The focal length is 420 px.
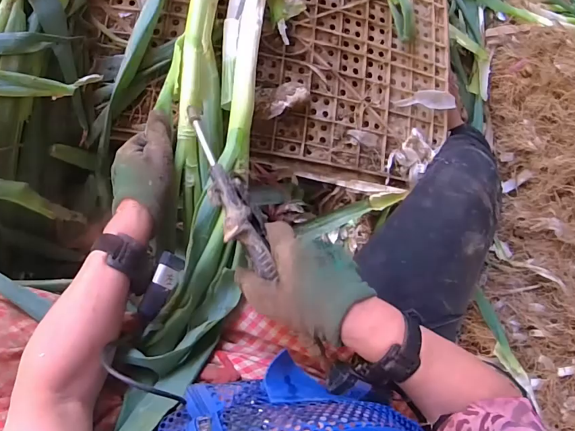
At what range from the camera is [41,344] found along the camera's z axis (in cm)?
30.2

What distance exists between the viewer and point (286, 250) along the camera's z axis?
376mm

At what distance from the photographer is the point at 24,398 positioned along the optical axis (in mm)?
268

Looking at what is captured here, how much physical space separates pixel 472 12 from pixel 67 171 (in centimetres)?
98.0

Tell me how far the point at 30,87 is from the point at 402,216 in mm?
480

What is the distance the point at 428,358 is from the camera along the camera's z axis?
35.1 cm

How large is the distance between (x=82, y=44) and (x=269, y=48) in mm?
261

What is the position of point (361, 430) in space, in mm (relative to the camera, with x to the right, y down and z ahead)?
(58, 145, 256)

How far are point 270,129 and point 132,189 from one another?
9.36 inches

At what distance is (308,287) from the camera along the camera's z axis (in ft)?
1.17

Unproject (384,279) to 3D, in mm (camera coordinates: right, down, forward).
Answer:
(116, 74, 477)

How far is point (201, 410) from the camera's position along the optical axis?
33.1cm

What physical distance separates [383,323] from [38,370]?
302 millimetres

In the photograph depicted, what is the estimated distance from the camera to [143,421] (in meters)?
0.34

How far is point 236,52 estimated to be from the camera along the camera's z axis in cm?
50.6

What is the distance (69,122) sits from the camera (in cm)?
49.1

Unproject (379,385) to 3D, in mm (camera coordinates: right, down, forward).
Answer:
(97, 162, 375)
